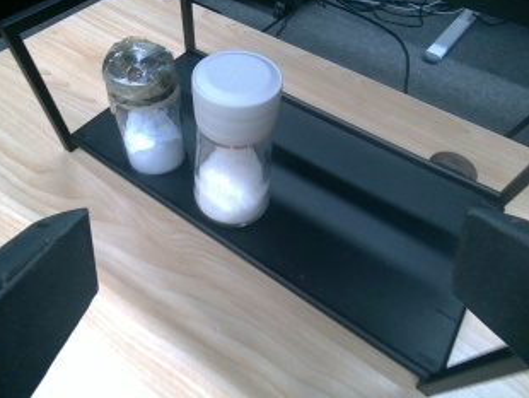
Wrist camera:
A grasp on the jar near (236, 76) requires a jaw opening of about 5.1 cm.
The distance between the camera and the jar near (236, 76) comes out to 23.3 cm.
